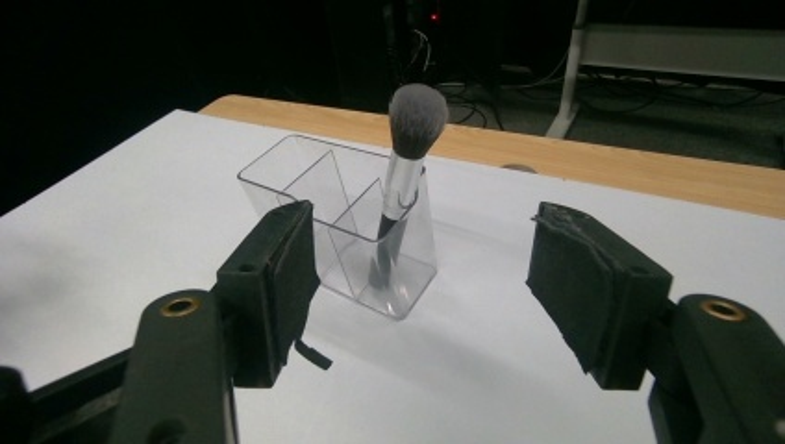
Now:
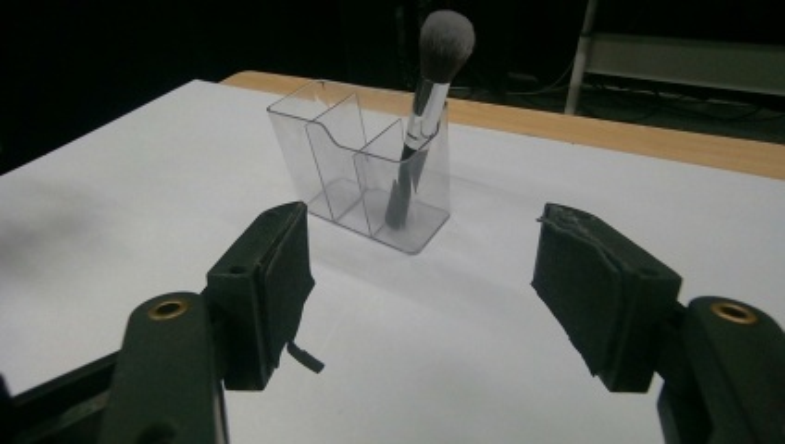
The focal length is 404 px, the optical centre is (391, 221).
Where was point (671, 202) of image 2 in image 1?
[666, 250]
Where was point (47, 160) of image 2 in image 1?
[26, 208]
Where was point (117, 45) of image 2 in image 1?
[100, 65]
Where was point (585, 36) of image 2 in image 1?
[579, 28]
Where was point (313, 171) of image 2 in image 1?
hidden
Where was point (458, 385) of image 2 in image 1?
out of view
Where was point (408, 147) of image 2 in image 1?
[386, 217]
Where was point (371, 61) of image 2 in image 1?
[361, 64]
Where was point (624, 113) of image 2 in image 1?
[622, 103]
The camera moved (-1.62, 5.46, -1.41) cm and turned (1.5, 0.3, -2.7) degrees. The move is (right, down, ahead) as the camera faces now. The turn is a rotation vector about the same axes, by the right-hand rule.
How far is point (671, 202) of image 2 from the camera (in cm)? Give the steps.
Match in image 1: (666, 250)
Lens distortion: small
With the camera's turn undone = (666, 250) rotated by (-1.5, -0.3, 2.7) degrees = (662, 273)
Disparity in y = 273 - 202 = 71 px
Pixels from centre = 273 - 221 = 52 px
Depth = (focal length * move down - pixels from centre * move ahead) / disparity = (404 * 5.46 - 52 * (-1.41)) / 71 = (2205.84 - (-73.32)) / 71 = 2279.16 / 71 = 32.1 cm
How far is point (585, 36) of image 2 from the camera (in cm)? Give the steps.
Match in image 1: (579, 28)
Lens distortion: small
With the camera's turn undone = (579, 28) rotated by (-1.5, -0.3, 2.7) degrees = (583, 50)
Disparity in y = 50 - 36 = 14 px
Pixels from centre = 50 - 221 = -171 px
Depth = (focal length * move down - pixels from centre * move ahead) / disparity = (404 * 5.46 - (-171) * (-1.41)) / 14 = (2205.84 - 241.11) / 14 = 1964.73 / 14 = 140.3 cm
